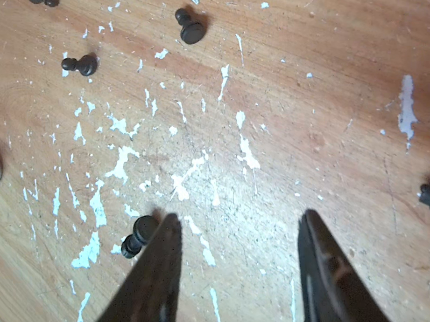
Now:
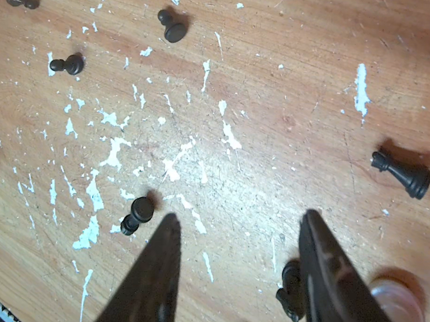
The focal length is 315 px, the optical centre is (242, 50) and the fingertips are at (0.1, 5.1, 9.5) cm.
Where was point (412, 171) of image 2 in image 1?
out of view
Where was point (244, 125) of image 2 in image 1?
[264, 141]
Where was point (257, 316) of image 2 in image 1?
out of view
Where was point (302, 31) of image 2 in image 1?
[335, 35]
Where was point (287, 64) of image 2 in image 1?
[317, 72]
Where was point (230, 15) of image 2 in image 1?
[254, 16]
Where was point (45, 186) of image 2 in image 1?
[50, 194]
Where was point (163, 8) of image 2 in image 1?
[181, 7]
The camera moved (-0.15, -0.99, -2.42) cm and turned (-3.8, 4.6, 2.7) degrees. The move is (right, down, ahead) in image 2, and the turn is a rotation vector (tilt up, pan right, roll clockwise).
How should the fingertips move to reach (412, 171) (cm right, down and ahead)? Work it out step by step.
Match in image 1: out of view, so can't triangulate
Depth ≈ 16.7 cm
Right of the camera ≈ 9.1 cm
Down from the camera ≈ 6.0 cm
Offset = (right, down, depth) - fingertips = (9.1, 6.0, 16.7) - (0.1, 5.1, 9.5) = (9.0, 0.9, 7.2) cm
Would the fingertips close on that exact spot? no
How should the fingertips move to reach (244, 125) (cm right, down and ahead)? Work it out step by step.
Match in image 1: (264, 141)
Lens distortion: small
Corrected for the turn = (264, 141) rotated by (3.8, -4.6, -2.7) degrees = (242, 118)
Shift in y = 118 - 125 = -7 px, too small to triangulate
Depth ≈ 21.3 cm
Right of the camera ≈ 0.1 cm
Down from the camera ≈ 4.8 cm
Offset = (right, down, depth) - fingertips = (0.1, 4.8, 21.3) - (0.1, 5.1, 9.5) = (0.0, -0.3, 11.8) cm
Would the fingertips close on that exact spot? no
